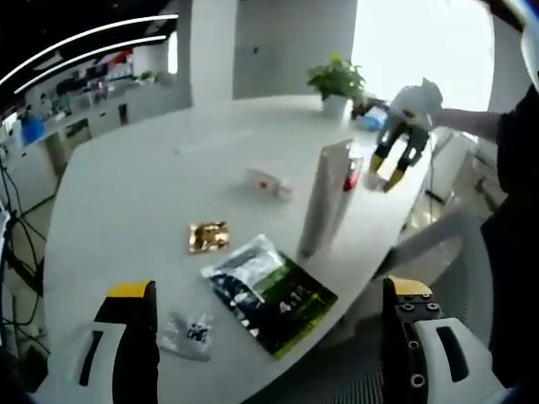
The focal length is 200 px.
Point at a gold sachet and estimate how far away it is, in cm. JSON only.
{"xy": [209, 237], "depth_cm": 31.8}
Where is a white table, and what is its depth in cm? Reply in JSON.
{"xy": [148, 181], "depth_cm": 44.0}
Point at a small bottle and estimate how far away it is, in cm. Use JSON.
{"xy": [268, 184], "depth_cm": 41.0}
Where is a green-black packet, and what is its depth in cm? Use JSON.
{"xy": [271, 289], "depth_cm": 24.5}
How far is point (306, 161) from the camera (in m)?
0.543
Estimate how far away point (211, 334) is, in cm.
19.3
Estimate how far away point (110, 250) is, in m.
0.270
